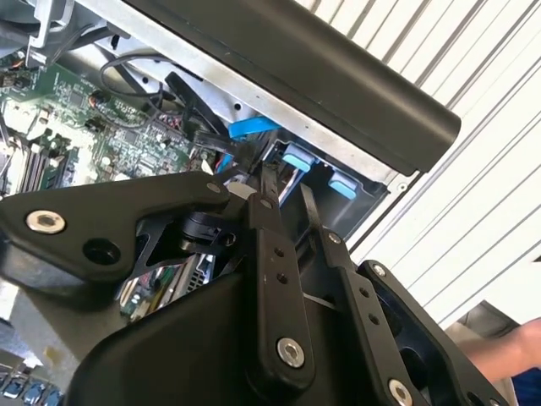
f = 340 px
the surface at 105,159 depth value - 0.339 m.
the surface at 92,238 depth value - 0.070 m.
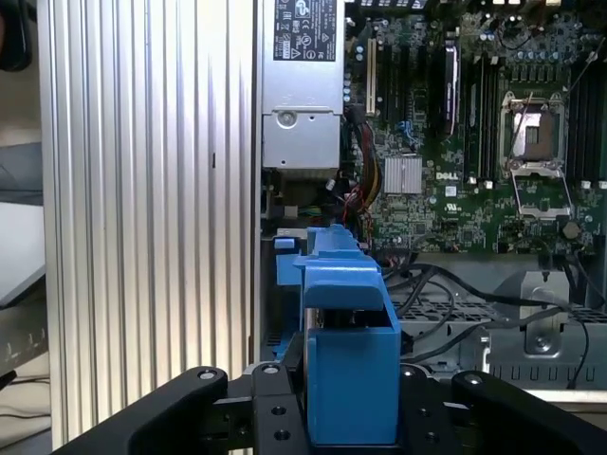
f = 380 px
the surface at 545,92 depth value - 0.440 m.
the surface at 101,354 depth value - 0.478 m.
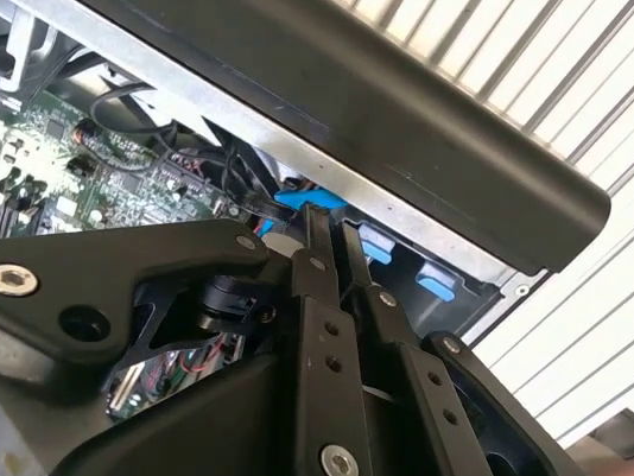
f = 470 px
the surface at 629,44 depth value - 0.281 m.
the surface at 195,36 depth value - 0.141 m.
